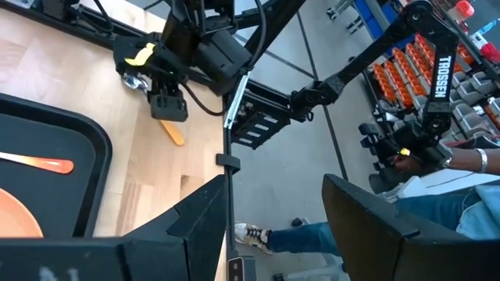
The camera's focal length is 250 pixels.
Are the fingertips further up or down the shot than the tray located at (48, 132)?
The fingertips are further down in the shot.
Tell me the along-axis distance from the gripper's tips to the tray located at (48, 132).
26.3 cm from the fingertips.
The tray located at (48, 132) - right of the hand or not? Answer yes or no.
No
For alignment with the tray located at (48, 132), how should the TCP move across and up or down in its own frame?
Go 31.9 cm left and 5.8 cm down.
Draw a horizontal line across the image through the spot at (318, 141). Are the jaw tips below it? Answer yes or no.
Yes.
